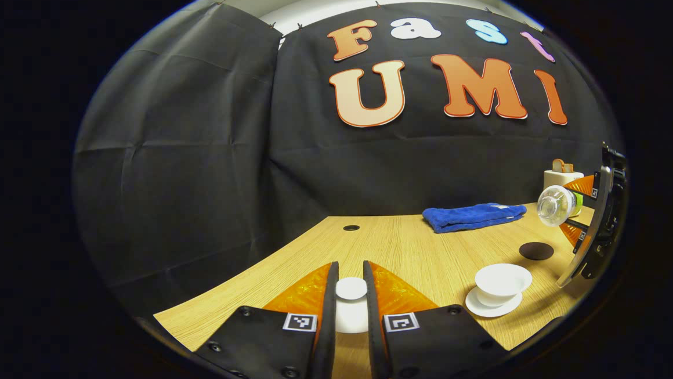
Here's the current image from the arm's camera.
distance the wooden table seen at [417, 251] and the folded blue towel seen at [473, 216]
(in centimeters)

approx 26.1 cm

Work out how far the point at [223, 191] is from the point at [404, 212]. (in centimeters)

Looks like 67.7 cm.

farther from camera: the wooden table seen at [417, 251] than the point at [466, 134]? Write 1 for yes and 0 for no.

0

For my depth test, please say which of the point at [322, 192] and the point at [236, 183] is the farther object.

The farther one is the point at [322, 192].

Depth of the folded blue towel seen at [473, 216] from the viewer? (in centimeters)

47.8 cm from the camera.

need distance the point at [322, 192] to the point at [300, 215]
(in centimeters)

My estimate is 18.1 cm.

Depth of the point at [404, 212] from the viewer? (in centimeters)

The point at [404, 212] sits about 69.6 cm away.

